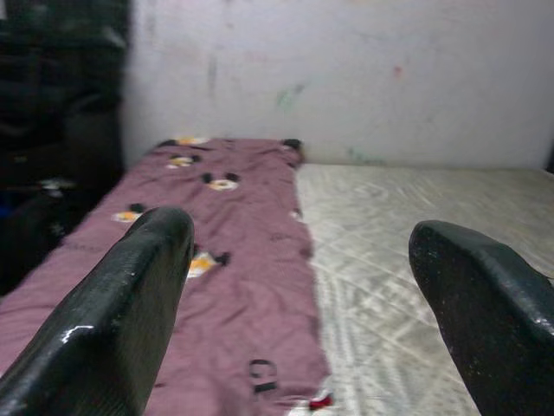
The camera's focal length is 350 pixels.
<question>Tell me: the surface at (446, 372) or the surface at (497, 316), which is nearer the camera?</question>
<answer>surface at (497, 316)</answer>
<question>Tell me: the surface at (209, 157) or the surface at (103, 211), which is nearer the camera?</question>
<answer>surface at (103, 211)</answer>
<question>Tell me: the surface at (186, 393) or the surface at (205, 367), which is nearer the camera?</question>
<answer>surface at (186, 393)</answer>
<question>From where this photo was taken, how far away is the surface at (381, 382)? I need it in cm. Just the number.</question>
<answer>54.7</answer>
